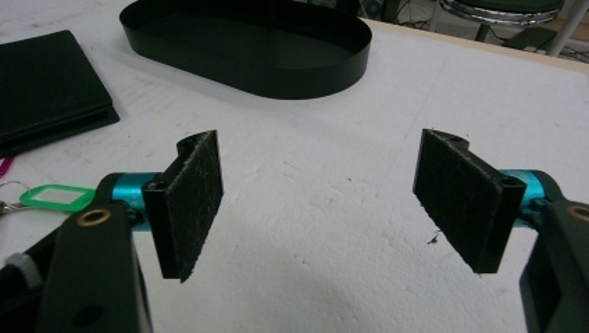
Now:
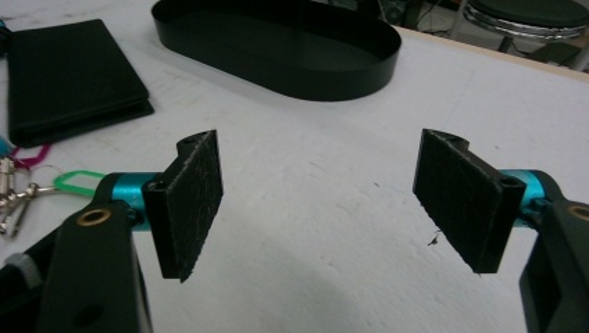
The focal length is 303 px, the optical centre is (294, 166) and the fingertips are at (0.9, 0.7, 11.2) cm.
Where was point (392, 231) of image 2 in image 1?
[364, 224]
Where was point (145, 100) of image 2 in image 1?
[109, 108]
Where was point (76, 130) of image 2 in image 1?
[37, 143]
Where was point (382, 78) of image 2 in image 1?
[355, 73]
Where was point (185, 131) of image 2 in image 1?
[157, 137]
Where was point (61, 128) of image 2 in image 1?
[21, 140]
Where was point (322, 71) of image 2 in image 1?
[293, 69]
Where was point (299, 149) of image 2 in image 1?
[272, 148]
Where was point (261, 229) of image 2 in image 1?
[235, 231]
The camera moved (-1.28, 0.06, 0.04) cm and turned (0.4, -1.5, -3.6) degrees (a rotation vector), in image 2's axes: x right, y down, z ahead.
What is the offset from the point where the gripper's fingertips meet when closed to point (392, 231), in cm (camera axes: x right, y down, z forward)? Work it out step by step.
Match in image 1: (364, 224)
Lens distortion: small
Corrected for the turn = (364, 224) rotated by (-0.4, 1.5, 3.6) degrees = (369, 231)
Disparity in x = 369 - 392 = -23 px
Pixels from centre = 369 - 294 = 75 px
Depth = (focal length * move right - pixels from centre * move ahead) / disparity = (303 * (-1.28) - 75 * 0.04) / (-23) = (-387.84 - 3) / (-23) = -390.84 / (-23) = 17.0 cm
Right of the camera = (x - centre x) * depth / focal length = (392 - 294) * 17.0 / 303 = 5.5 cm
Down from the camera = (y - centre y) * depth / focal length = (231 - 166) * 17.0 / 303 = 3.6 cm
Offset = (right, down, depth) - fingertips = (5.5, 3.6, 17.0) - (0.9, 0.7, 11.2) = (4.6, 2.9, 5.8) cm
Between the fingers? no
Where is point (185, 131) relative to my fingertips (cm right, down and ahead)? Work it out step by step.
Match in image 1: (157, 137)
Lens distortion: small
Corrected for the turn = (157, 137) rotated by (-0.4, 1.5, 3.6) degrees = (169, 131)
Disparity in x = 169 - 185 = -16 px
Pixels from centre = 169 - 294 = -125 px
Depth = (focal length * move right - pixels from centre * move ahead) / disparity = (303 * (-1.28) - (-125) * 0.04) / (-16) = (-387.84 - (-5)) / (-16) = -382.84 / (-16) = 23.9 cm
Right of the camera = (x - centre x) * depth / focal length = (185 - 294) * 23.9 / 303 = -8.6 cm
Down from the camera = (y - centre y) * depth / focal length = (131 - 166) * 23.9 / 303 = -2.8 cm
Offset = (right, down, depth) - fingertips = (-8.6, -2.8, 23.9) - (0.9, 0.7, 11.2) = (-9.5, -3.5, 12.7) cm
Between the fingers? no
